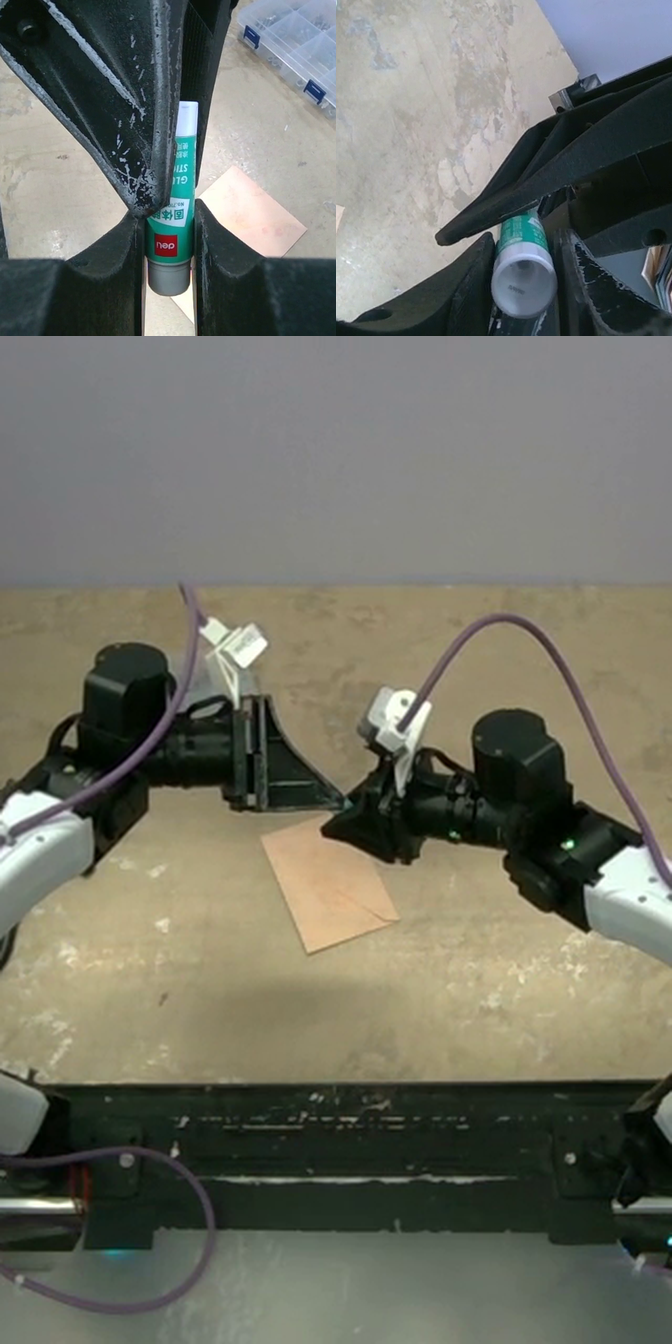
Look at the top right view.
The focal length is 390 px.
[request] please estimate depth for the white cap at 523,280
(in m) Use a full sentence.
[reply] The white cap at 523,280 is at a depth of 0.112 metres.
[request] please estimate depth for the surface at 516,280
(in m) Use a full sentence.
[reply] The surface at 516,280 is at a depth of 0.112 metres.
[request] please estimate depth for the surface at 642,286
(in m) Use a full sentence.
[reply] The surface at 642,286 is at a depth of 0.736 metres.
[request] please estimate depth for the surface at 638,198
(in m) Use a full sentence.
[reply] The surface at 638,198 is at a depth of 0.160 metres.
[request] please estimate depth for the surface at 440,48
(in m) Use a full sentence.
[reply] The surface at 440,48 is at a depth of 0.482 metres.
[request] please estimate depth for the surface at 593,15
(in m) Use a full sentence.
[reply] The surface at 593,15 is at a depth of 0.691 metres.
